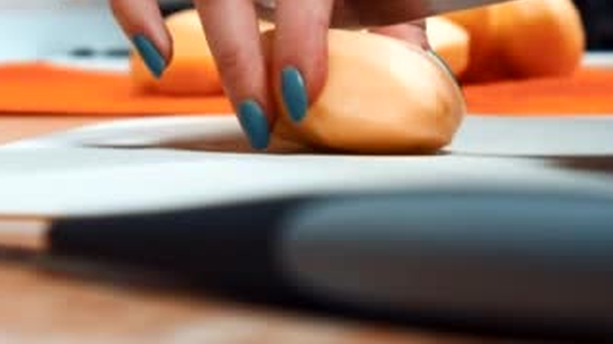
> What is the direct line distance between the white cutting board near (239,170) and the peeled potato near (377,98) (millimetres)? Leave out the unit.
78
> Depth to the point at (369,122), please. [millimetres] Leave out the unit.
789
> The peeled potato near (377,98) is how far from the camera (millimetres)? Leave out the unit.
791
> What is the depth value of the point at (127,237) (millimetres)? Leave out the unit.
573
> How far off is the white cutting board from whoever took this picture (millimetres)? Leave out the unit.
736
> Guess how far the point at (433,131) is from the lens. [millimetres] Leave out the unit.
793
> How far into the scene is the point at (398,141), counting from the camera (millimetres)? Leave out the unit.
792
